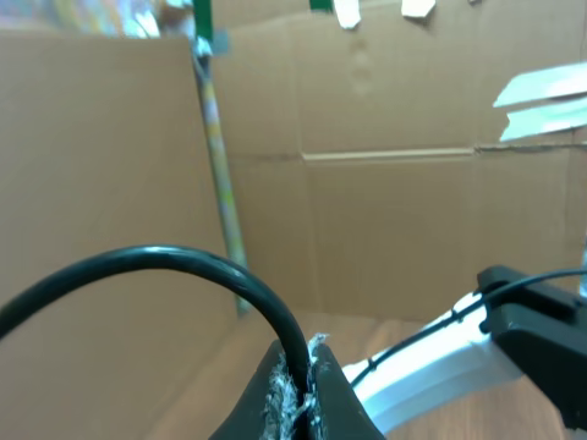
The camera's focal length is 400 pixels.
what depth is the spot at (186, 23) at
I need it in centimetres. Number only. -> 92.7
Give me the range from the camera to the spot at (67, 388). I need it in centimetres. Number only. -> 65.3
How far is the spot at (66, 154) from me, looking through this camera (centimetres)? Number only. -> 63.8
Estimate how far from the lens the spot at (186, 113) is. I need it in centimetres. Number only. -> 90.2
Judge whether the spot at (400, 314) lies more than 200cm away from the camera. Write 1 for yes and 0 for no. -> 0
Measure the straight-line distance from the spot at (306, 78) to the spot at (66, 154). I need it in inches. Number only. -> 20.0
